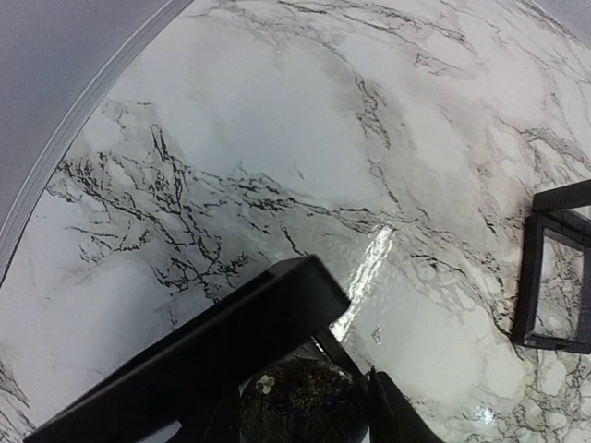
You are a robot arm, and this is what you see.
the point at (499, 304) camera range (inches): 5
the point at (55, 326) depth (inches): 4
foreground pick, the point at (439, 89) vs the point at (286, 319): point at (286, 319)
the point at (58, 82) z-depth (inches): 5
distance between the point at (78, 313) and the point at (286, 319) (inches): 4
the point at (78, 313) depth from viewpoint (inches): 4
camera depth of the point at (424, 346) (inches): 5
